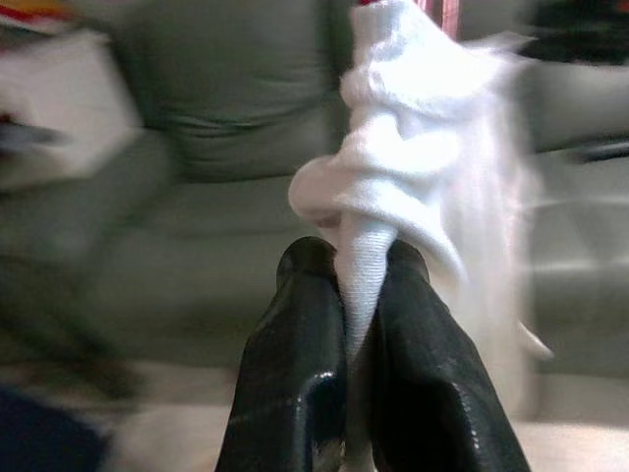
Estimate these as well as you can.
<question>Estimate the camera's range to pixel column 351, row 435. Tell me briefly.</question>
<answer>Its depth is about 0.069 m.</answer>
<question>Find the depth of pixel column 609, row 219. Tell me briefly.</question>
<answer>It's 0.843 m away.</answer>
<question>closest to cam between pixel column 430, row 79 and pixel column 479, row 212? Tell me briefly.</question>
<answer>Pixel column 430, row 79, I think.</answer>
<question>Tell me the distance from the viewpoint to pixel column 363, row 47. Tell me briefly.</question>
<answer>It's roughly 0.083 m from the lens.</answer>
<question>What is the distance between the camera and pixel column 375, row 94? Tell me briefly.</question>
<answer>Around 0.077 m.</answer>
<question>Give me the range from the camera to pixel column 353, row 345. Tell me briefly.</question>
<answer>Approximately 0.067 m.</answer>
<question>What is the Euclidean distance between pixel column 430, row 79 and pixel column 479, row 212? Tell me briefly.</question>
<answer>It comes to 0.056 m.</answer>
